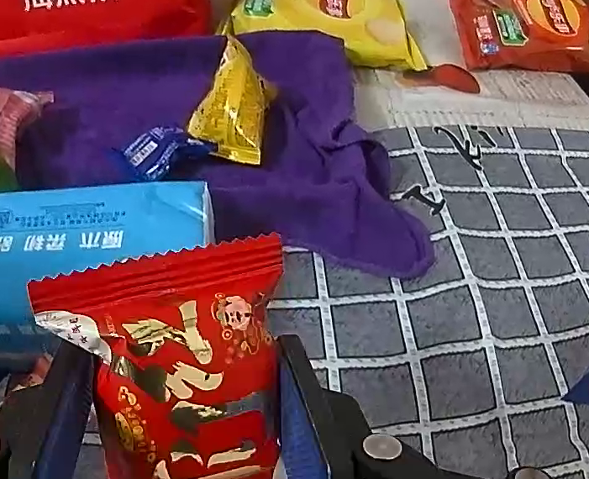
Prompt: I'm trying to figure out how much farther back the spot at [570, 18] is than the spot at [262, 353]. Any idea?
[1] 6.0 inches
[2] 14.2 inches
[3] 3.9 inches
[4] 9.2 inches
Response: 2

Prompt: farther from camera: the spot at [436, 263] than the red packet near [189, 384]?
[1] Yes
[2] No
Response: 1

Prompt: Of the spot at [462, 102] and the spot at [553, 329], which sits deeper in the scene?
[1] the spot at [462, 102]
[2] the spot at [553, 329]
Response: 1

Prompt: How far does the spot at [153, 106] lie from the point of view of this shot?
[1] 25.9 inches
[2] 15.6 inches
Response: 2

